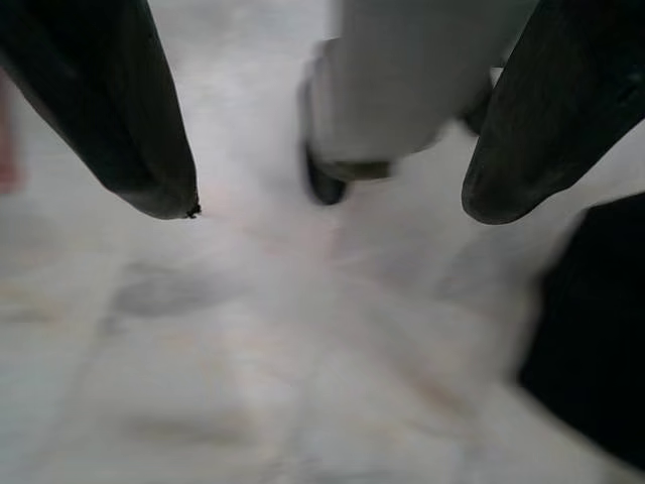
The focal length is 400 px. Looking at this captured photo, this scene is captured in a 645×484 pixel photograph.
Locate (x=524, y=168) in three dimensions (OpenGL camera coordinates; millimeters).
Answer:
(39, 15, -76)

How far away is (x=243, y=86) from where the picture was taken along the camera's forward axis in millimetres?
569

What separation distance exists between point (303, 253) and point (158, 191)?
0.502 metres

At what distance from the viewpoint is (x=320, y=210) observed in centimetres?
58.4

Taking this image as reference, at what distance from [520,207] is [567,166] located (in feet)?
0.064

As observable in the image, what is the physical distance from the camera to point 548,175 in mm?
74

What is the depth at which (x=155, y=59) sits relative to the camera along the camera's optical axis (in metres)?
0.071

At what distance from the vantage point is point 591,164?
7.0 centimetres

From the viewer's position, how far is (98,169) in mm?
67

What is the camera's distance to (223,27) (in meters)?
0.549

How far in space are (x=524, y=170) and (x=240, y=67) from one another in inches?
21.95

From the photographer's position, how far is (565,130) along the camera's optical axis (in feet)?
0.211

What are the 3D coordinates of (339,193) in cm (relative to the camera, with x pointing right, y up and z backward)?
(2.5, 7.8, -56.4)

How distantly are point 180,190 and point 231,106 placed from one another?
20.81 inches

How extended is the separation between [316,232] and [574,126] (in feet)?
1.709

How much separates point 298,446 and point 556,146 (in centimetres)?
60.1

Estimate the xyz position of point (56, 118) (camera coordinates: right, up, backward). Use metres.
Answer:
(-0.040, 0.020, -0.060)

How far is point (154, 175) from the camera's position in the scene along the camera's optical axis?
7.3 cm
